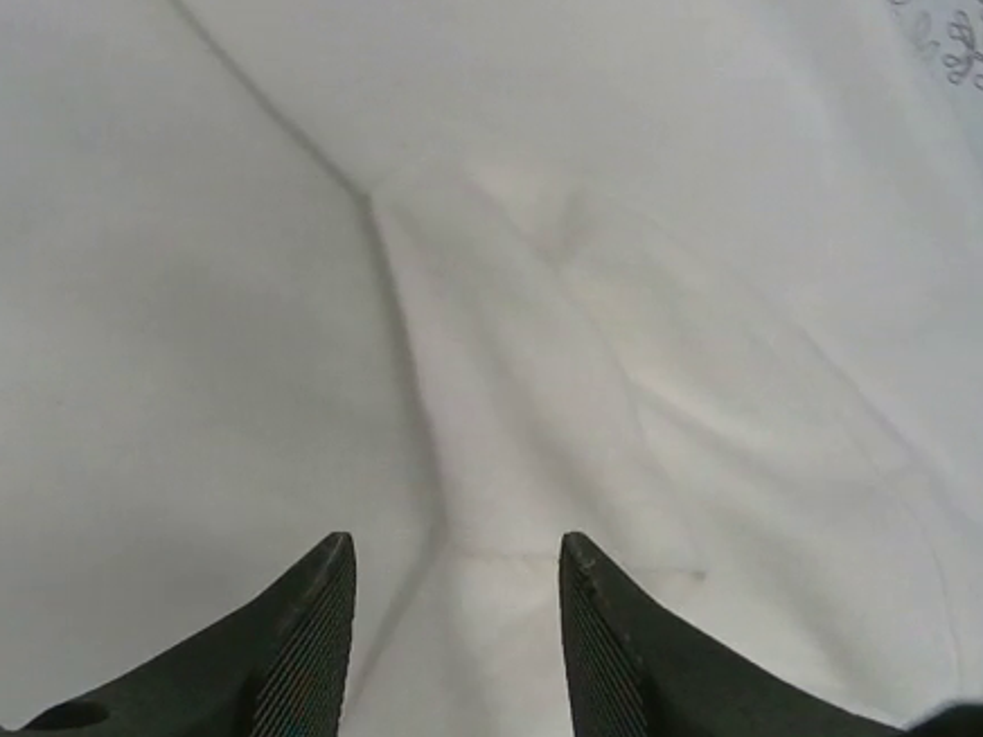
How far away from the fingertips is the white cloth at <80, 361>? 9.5 centimeters
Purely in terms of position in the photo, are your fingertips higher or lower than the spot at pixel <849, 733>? higher
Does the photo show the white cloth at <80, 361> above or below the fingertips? above
